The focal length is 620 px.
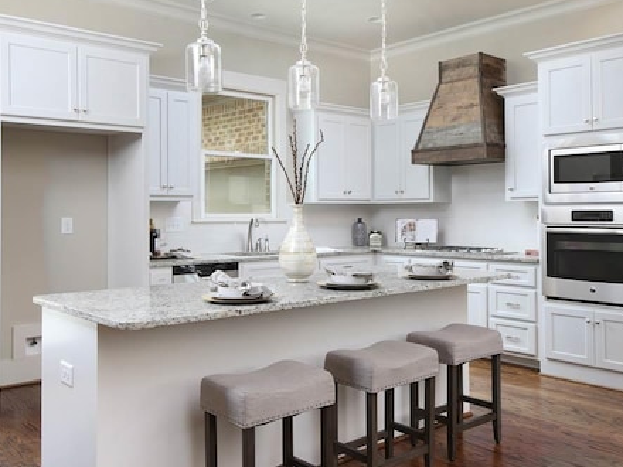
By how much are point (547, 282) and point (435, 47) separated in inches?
109

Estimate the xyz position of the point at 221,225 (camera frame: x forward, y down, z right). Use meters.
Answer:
(5.64, -0.07, -0.82)

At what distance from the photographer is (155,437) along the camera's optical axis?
7.80 feet

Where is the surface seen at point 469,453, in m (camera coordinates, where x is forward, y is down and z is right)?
(3.17, 1.13, 0.81)

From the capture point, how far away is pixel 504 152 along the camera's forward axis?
213 inches

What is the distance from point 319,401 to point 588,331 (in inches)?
112

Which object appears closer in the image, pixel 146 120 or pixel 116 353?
pixel 116 353

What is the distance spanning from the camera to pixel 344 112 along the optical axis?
6272 mm

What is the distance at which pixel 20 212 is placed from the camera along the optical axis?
14.5 feet

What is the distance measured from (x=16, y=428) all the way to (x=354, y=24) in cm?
435

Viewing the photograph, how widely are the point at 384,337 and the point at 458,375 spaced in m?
0.44

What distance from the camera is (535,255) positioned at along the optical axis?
5179 millimetres

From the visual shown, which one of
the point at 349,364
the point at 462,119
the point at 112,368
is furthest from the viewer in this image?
the point at 462,119

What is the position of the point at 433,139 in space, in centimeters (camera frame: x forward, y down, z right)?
(569, -84, 110)

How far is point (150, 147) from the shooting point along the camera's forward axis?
4701mm

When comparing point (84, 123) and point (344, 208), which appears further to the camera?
point (344, 208)

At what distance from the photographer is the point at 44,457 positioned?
261cm

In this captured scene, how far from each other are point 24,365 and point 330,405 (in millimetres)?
2924

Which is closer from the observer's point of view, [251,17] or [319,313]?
[319,313]

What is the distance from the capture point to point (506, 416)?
12.4 ft

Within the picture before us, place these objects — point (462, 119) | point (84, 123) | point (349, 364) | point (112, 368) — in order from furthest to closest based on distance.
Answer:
1. point (462, 119)
2. point (84, 123)
3. point (349, 364)
4. point (112, 368)

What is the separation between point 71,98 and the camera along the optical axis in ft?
13.1

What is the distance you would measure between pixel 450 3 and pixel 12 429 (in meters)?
4.58
